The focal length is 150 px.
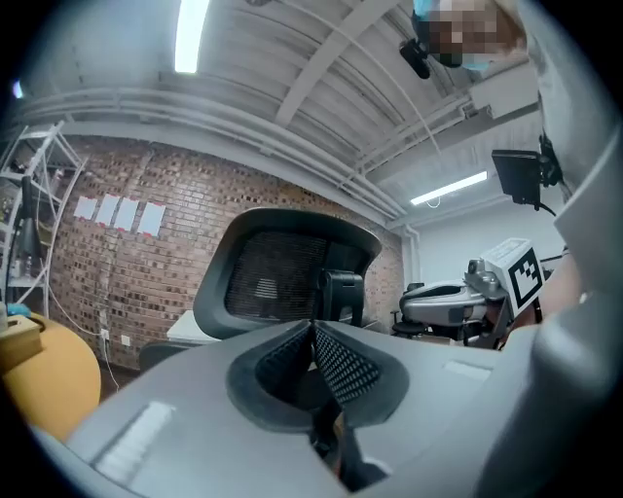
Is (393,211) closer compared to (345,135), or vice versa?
(345,135)

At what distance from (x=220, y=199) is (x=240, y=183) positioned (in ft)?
1.01

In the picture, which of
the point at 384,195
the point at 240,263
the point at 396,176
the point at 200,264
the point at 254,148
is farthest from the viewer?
the point at 384,195

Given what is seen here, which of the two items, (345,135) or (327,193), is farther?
(327,193)

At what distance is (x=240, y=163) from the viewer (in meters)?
1.49

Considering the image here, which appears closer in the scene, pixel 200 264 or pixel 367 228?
pixel 200 264

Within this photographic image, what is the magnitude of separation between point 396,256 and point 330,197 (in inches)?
82.82

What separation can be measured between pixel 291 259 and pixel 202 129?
2227 millimetres

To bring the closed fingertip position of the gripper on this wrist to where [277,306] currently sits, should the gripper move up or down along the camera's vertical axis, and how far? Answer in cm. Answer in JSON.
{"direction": "down", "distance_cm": 2.6}

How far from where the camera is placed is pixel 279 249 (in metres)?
0.19

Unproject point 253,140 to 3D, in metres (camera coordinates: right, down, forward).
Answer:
(-0.649, -1.236, 1.367)

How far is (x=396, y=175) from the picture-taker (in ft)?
6.14

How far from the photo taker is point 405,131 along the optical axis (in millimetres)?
1254

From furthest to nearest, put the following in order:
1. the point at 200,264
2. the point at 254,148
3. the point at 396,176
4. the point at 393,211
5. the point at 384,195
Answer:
1. the point at 393,211
2. the point at 384,195
3. the point at 396,176
4. the point at 254,148
5. the point at 200,264

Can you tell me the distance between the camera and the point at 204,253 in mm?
1183

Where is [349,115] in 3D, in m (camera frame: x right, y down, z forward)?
(0.453, -1.584, 1.333)

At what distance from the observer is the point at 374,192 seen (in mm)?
2190

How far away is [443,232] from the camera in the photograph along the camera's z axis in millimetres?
2447

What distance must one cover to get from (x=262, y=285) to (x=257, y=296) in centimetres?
1.7

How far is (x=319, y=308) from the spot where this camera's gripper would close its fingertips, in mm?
80

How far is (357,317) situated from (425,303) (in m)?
0.09

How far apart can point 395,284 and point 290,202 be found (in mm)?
2723

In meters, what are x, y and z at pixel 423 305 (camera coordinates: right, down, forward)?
(0.132, 0.066, 0.142)

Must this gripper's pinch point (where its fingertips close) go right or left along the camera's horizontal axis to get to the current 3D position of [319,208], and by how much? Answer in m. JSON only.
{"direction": "right", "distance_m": 0.113}

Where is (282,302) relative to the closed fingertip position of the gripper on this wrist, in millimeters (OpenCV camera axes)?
(-47, 19, 85)

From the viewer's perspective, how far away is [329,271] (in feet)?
0.57

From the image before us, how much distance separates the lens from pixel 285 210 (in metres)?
0.16
